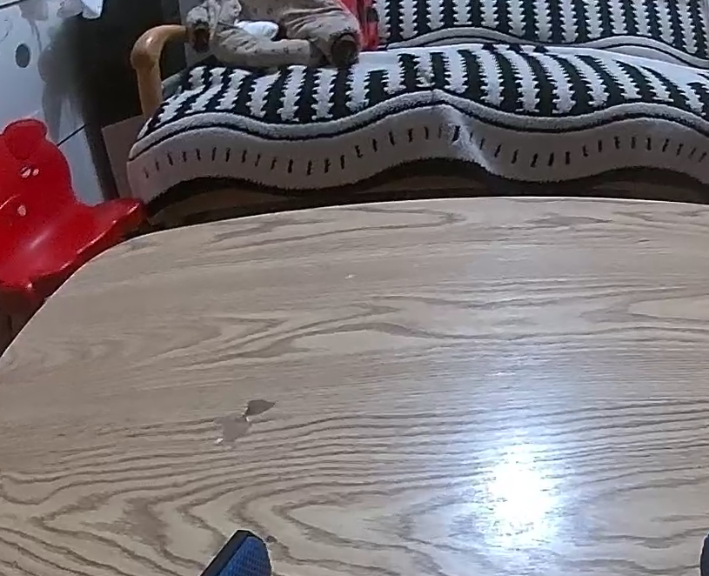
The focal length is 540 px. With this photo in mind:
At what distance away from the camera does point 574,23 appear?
3.924 ft

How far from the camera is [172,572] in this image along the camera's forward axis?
0.789 ft

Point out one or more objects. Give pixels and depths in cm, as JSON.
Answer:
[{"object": "wooden oval table", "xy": [478, 358], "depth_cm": 33.6}, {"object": "black-and-white striped sofa", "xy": [512, 106], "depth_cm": 87.5}]

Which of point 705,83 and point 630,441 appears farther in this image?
point 705,83

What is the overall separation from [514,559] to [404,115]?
0.805 m

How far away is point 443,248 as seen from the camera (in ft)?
1.499

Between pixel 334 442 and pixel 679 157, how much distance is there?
88.1 cm

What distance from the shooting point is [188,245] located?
54.1 cm

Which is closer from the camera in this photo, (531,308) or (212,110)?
(531,308)

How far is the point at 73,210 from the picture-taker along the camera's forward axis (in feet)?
3.575

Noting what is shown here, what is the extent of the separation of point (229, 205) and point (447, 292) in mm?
720

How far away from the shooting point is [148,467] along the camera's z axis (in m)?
0.302

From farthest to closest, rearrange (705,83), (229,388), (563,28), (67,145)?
(67,145), (563,28), (705,83), (229,388)

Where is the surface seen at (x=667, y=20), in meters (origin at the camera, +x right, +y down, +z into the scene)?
(0.777, -0.776, 1.145)

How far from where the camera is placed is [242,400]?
1.108ft

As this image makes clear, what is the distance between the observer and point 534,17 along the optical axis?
121.2 cm

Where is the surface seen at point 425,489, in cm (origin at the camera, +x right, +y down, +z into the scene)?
(3.5, 10.3, 26.0)

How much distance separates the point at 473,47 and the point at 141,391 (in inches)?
42.57
